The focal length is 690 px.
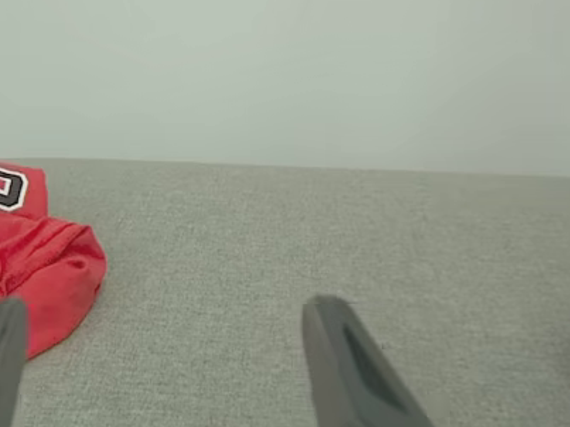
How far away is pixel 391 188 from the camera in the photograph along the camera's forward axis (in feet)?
1.38

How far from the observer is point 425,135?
2.033 feet

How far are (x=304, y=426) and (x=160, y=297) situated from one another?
97mm

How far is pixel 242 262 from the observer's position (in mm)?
334

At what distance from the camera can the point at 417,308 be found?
305 millimetres

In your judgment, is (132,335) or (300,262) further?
(300,262)

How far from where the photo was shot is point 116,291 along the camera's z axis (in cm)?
30.8

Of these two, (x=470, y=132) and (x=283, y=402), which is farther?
(x=470, y=132)

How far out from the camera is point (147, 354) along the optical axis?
0.27 meters

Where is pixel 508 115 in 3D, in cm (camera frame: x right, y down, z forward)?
(17.7, -7.7, 61.3)

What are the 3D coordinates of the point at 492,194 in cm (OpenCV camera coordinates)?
(11.4, -0.9, 41.8)

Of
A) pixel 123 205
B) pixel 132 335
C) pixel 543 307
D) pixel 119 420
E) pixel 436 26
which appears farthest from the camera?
pixel 436 26

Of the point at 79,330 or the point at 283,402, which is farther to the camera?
the point at 79,330

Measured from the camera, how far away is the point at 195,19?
580 mm

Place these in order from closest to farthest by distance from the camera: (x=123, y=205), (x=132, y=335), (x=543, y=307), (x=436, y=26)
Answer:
(x=132, y=335), (x=543, y=307), (x=123, y=205), (x=436, y=26)

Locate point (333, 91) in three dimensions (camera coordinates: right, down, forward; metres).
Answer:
(0.037, -0.100, 0.605)

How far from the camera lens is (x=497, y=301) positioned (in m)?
0.31

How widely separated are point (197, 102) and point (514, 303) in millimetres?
368

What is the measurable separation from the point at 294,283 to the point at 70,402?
0.12 metres

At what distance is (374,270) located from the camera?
0.33 meters

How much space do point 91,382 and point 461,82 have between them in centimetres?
44.1

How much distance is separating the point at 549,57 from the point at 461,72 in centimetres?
6.5

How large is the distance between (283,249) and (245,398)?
0.356 feet
